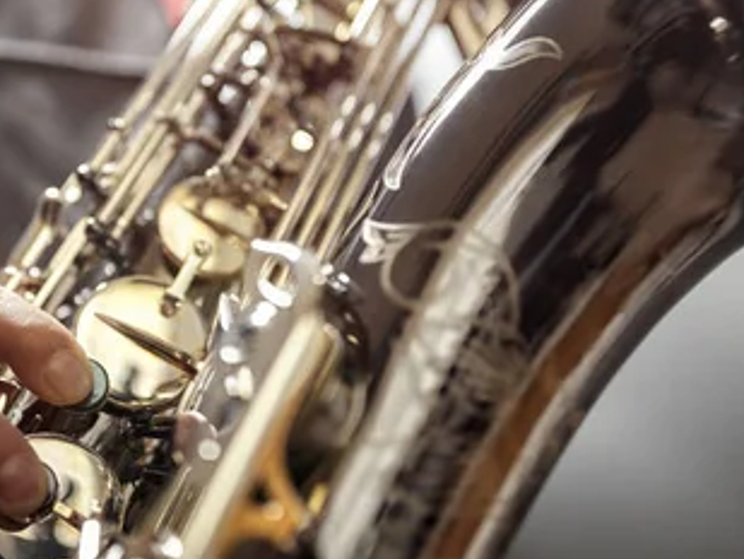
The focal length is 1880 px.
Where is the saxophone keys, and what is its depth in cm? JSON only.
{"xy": [140, 343], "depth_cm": 54.8}
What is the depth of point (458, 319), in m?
0.503
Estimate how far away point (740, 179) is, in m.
0.535
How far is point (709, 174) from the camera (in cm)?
53.2
